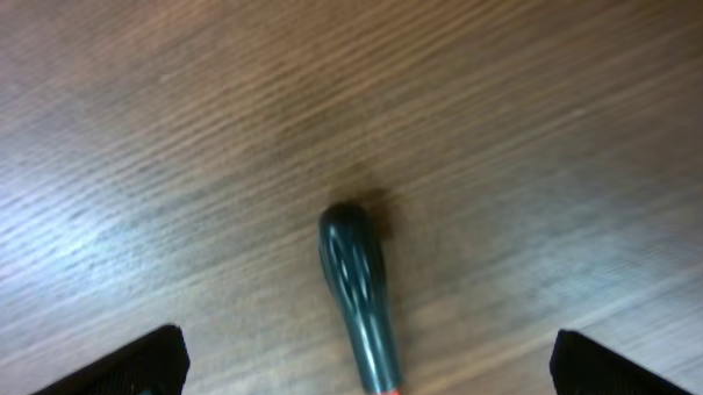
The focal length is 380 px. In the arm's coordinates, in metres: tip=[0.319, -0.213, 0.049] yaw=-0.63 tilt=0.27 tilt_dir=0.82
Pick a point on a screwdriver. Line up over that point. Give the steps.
Screwdriver: pixel (352, 260)
Where the gripper would land: (364, 283)
Error right in the picture ≈ -0.004 m
Error up in the picture ≈ 0.009 m
Picture right, in the arm's axes = (cos(yaw), sin(yaw)) = (cos(-0.63), sin(-0.63)) = (0.808, -0.589)
Picture up, in the arm's axes = (-sin(yaw), cos(yaw)) = (0.589, 0.808)
Move = error right · picture right + error up · picture up = -0.004 · (0.808, -0.589) + 0.009 · (0.589, 0.808) = (0.002, 0.010) m
New position = tip + move = (0.319, -0.213) + (0.002, 0.010) = (0.321, -0.203) m
Distance to move = √(0.002² + 0.010²) = 0.010 m
Lined up already (within 0.02 m)? 0.010 < 0.02, so yes
